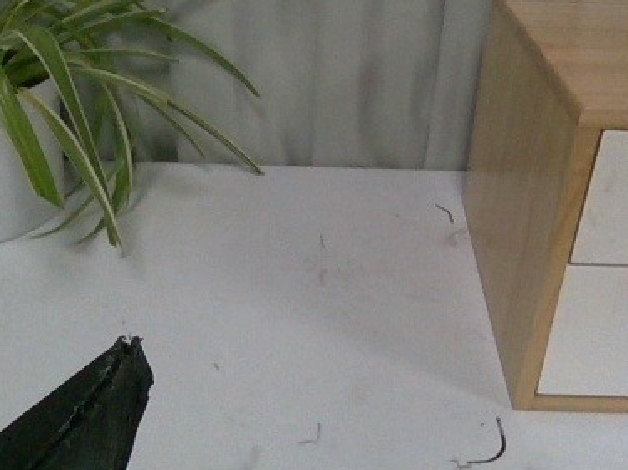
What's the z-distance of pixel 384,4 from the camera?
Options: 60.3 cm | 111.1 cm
60.3 cm
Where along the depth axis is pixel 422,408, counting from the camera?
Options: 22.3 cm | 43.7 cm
43.7 cm
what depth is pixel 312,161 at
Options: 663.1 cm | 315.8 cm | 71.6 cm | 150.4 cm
71.6 cm
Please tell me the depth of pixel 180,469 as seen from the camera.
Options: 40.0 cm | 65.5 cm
40.0 cm
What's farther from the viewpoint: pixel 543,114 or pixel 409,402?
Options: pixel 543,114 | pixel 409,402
pixel 409,402
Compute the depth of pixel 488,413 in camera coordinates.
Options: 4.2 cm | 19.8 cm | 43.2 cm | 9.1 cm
43.2 cm
